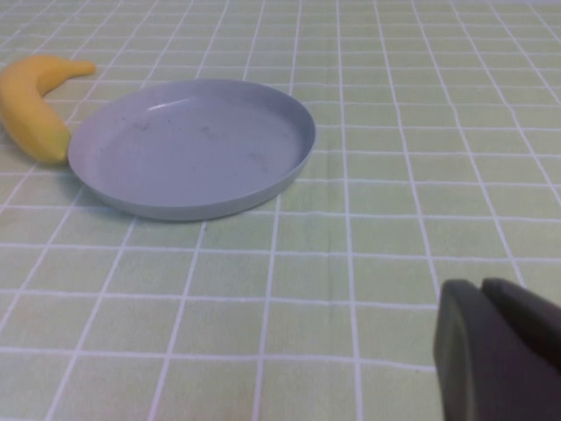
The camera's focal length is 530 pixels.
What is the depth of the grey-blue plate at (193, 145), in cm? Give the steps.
Real size ≈ 18.4 cm
Edge pixels: (68, 150), (311, 150)
Size in the image = 311 − 68 = 243 px
Distance = focal length × real size / size in the image = 530 × 18.4 / 243 = 40.1 cm
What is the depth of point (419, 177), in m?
0.40
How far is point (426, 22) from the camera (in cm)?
64.4
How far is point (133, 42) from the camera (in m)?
0.61
